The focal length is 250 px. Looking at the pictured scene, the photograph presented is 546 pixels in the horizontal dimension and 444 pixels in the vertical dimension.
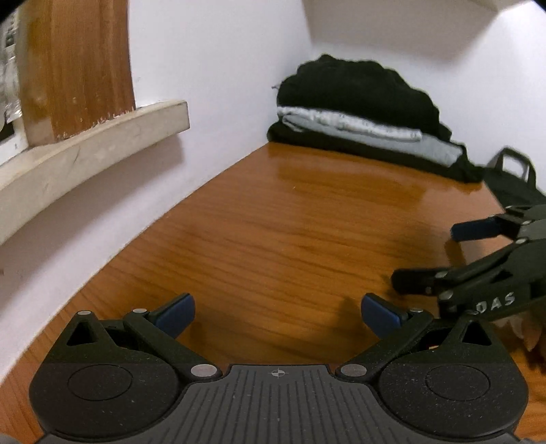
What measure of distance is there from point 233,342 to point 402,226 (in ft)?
0.650

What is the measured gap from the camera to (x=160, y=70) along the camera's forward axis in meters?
0.215

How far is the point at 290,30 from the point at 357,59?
8.20 inches

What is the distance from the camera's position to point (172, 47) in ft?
0.707

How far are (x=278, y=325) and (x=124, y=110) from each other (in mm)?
215

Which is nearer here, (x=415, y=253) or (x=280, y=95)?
(x=415, y=253)

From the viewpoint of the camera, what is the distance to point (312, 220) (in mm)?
249

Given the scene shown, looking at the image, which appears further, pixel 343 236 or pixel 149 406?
pixel 343 236

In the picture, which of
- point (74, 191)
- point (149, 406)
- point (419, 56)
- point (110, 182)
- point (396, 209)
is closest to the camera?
point (149, 406)

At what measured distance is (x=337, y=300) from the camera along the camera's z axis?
0.172 meters

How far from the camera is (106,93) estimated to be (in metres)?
0.155

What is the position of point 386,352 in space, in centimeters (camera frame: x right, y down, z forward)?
(3.3, 3.7, 6.6)

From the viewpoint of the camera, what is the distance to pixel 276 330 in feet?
0.501

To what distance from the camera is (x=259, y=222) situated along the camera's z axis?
0.247 meters

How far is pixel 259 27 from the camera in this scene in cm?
35.0

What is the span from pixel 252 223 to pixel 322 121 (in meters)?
0.322

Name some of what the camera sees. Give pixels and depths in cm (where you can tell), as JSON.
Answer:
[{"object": "pale ledge", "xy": [85, 146], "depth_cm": 12.7}, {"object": "wooden post", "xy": [78, 65]}, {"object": "black bag", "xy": [512, 180]}, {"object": "wooden table", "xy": [290, 239], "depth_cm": 22.7}]

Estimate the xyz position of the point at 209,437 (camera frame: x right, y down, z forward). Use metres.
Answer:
(-0.013, 0.040, 0.036)
